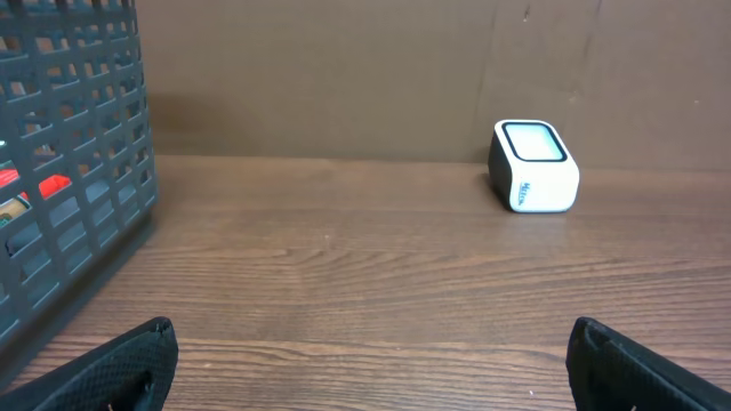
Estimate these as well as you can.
I'm aiming for the grey basket at (74, 126): left or right from here? -> left
So how far away from us is the grey basket at (74, 126) in this picture (inches)? -> 10.7
